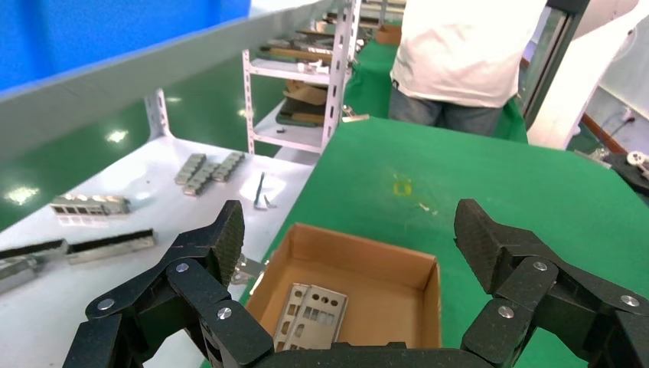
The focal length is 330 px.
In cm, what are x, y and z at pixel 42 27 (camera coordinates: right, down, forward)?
(-10.6, -6.0, 12.4)

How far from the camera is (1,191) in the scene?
1.504 m

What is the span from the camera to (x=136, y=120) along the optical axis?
84.37 inches

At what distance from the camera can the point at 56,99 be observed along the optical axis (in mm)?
136

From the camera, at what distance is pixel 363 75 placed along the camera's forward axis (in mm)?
1258

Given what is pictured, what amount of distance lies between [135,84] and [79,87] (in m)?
0.034

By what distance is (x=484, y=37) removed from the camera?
2.911ft

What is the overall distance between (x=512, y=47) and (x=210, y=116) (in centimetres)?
193.4

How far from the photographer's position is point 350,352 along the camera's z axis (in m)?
0.072

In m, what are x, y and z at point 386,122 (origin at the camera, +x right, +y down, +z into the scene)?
(0.149, -0.162, 0.819)

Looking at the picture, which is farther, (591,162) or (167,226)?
(591,162)

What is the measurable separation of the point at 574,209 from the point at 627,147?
2.874 metres

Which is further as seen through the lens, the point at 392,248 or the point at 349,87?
the point at 349,87

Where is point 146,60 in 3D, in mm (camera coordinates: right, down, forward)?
(-95, -68, 176)

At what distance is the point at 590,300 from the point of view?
0.310ft

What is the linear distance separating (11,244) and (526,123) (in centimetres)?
205.1

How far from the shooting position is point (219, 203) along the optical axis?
2.295 feet

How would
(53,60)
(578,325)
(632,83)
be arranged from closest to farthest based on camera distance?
(578,325)
(53,60)
(632,83)

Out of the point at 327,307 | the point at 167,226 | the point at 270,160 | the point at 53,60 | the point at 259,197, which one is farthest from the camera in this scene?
the point at 270,160

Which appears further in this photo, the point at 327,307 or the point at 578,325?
the point at 327,307

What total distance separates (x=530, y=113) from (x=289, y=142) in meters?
1.261

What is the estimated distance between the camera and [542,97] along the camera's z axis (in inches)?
65.75

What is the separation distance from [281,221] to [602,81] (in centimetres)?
369.8
